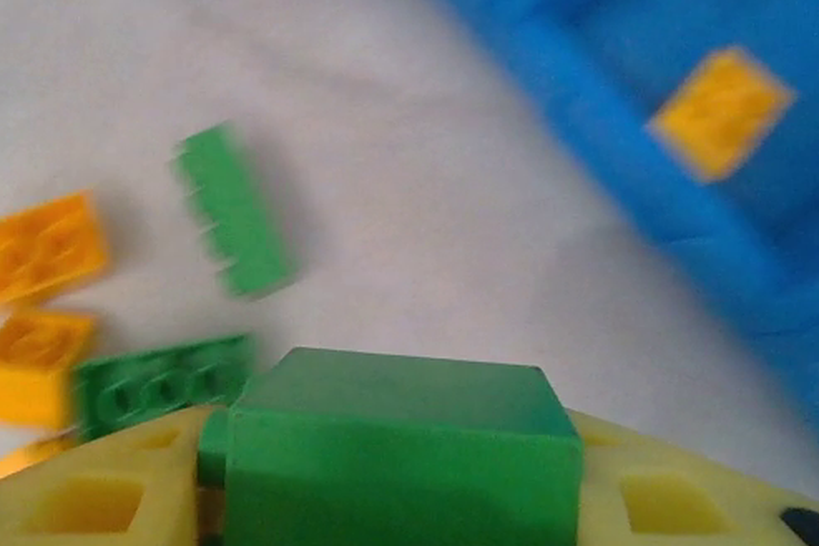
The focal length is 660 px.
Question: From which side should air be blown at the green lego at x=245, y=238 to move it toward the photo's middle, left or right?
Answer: left

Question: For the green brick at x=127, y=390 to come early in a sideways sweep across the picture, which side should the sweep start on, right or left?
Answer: left

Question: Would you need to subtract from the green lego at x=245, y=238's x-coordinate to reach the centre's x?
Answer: no

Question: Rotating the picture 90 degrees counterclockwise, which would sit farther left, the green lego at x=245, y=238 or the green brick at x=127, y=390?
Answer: the green lego

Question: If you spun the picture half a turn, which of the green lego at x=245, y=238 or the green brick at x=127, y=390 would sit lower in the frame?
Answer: the green lego

